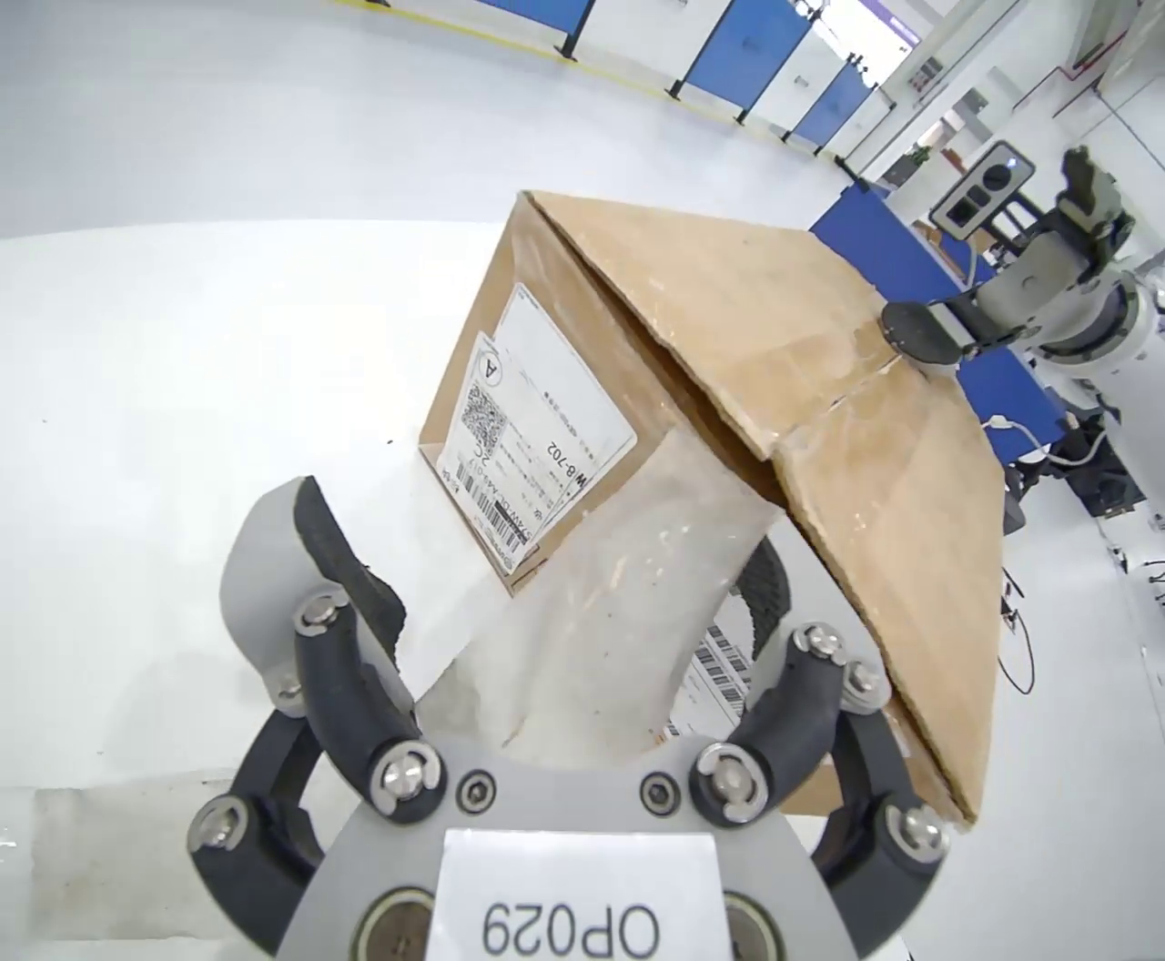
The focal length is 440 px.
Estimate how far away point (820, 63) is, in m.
3.906
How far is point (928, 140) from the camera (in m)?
4.851
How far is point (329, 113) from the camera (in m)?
1.399
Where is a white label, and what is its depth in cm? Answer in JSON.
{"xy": [515, 895], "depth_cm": 4.6}
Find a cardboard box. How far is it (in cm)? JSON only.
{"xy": [644, 321], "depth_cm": 13.4}
